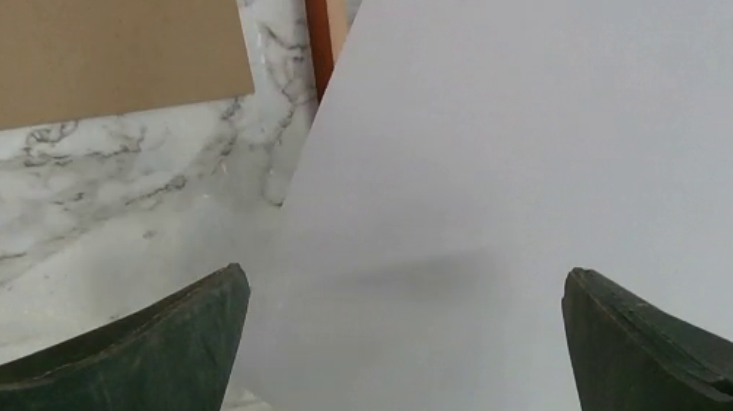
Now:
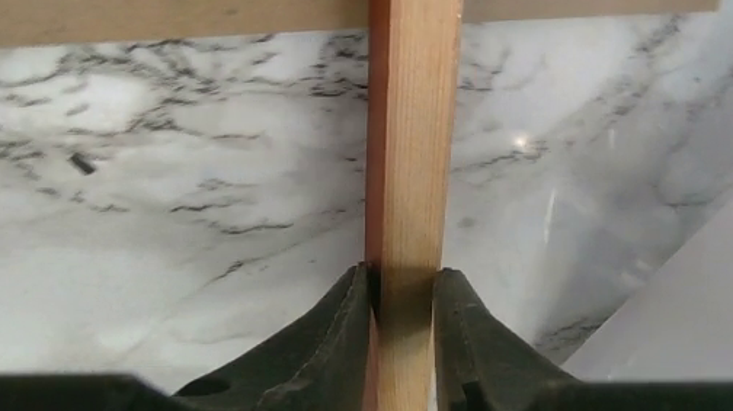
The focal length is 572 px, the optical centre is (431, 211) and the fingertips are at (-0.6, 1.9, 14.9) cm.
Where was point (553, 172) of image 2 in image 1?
[196, 193]
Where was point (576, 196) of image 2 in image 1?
[216, 207]
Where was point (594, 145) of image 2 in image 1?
[215, 175]
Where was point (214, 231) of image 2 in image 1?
out of view
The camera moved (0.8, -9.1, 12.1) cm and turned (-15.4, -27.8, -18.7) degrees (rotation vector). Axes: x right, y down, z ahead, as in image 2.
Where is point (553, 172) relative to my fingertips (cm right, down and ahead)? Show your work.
Match in image 1: (196, 193)
Lens distortion: small
With the camera's turn undone = (196, 193) rotated by (15.4, 27.8, 18.7) degrees = (521, 11)
Parallax in y = 11 - 172 = -161 px
Pixels from centre = 11 - 211 = -200 px
Depth = (focal length × move down - pixels from centre × move ahead) / parallax = (572 × (-9.1) - (-200) × 12.1) / (-161) = (-5205.2 - (-2420)) / (-161) = -2785.2 / (-161) = 17.3 cm
Right of the camera = (x - centre x) × depth / focal length = (553 - 431) × 17.3 / 572 = 3.7 cm
Down from the camera = (y - centre y) × depth / focal length = (172 - 211) × 17.3 / 572 = -1.2 cm
From the fingertips = (right, down, depth) - fingertips = (3.7, -1.2, 17.3) - (-0.6, 1.9, 14.9) = (4.3, -3.1, 2.4) cm
Would the fingertips close on that exact spot? no
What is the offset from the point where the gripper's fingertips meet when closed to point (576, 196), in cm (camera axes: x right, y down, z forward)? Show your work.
Match in image 1: (216, 207)
Lens distortion: small
With the camera's turn undone = (216, 207) rotated by (15.4, 27.8, 18.7) degrees = (535, 29)
Parallax in y = 29 - 196 = -167 px
Pixels from centre = 29 - 211 = -182 px
Depth = (focal length × move down - pixels from centre × move ahead) / parallax = (572 × (-9.1) - (-182) × 12.1) / (-167) = (-5205.2 - (-2202.2)) / (-167) = -3003 / (-167) = 18.0 cm
Right of the camera = (x - centre x) × depth / focal length = (576 - 431) × 18.0 / 572 = 4.6 cm
Down from the camera = (y - centre y) × depth / focal length = (196 - 211) × 18.0 / 572 = -0.5 cm
From the fingertips = (right, down, depth) - fingertips = (4.6, -0.5, 18.0) - (-0.6, 1.9, 14.9) = (5.2, -2.4, 3.1) cm
Would the fingertips close on that exact spot? no
